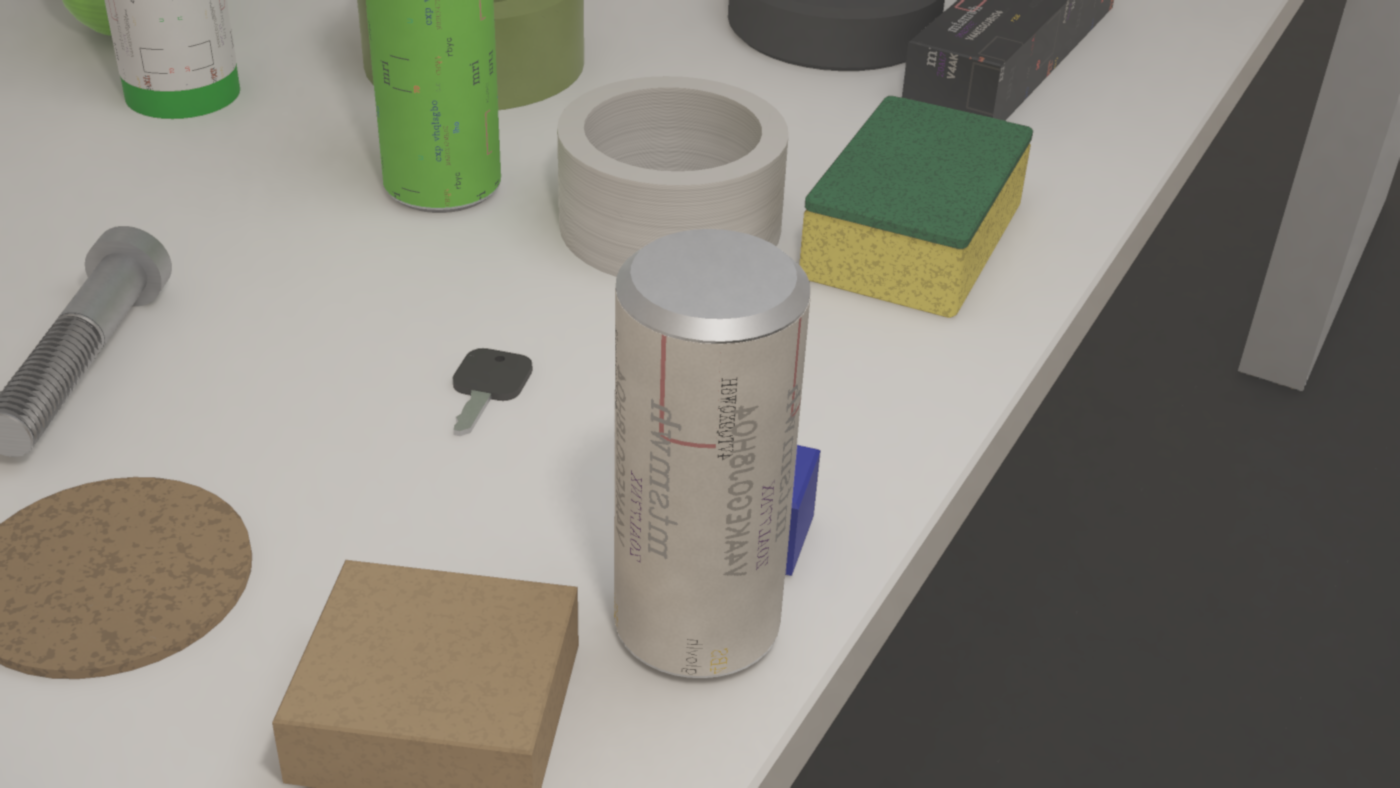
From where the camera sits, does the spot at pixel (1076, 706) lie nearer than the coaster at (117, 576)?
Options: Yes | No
No
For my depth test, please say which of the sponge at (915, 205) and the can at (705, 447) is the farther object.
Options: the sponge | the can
the sponge
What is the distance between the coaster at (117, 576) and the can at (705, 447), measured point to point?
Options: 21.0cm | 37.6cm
21.0cm
